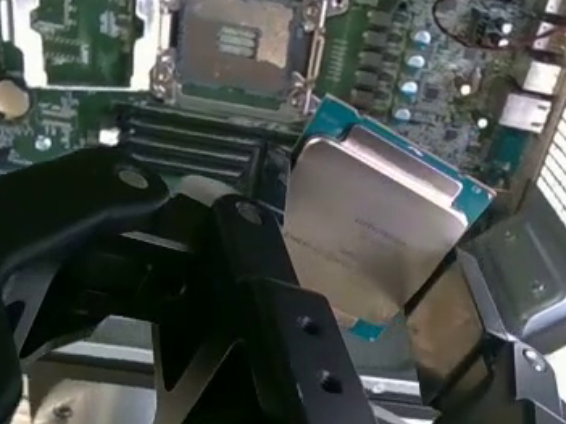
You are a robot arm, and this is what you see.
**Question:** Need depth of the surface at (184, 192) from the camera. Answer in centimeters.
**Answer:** Roughly 12 centimeters.

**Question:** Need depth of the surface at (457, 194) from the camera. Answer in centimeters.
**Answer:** Roughly 14 centimeters.

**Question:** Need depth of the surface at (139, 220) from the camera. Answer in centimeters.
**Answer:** Roughly 10 centimeters.

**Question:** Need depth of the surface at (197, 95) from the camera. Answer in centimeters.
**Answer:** Roughly 35 centimeters.

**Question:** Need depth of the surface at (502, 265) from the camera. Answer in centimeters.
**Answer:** Roughly 30 centimeters.

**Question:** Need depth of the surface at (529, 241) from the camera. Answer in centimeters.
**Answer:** Roughly 30 centimeters.

